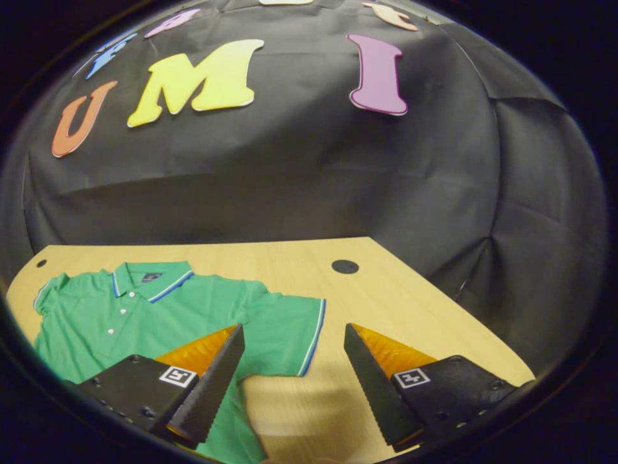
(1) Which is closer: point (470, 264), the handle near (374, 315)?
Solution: This photo doesn't show any handle.
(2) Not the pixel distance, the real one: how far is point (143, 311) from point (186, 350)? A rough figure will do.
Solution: Close to 184 millimetres.
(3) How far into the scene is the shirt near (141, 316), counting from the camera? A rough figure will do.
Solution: 175 millimetres.
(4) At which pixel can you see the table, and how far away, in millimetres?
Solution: (399, 309), 228 millimetres
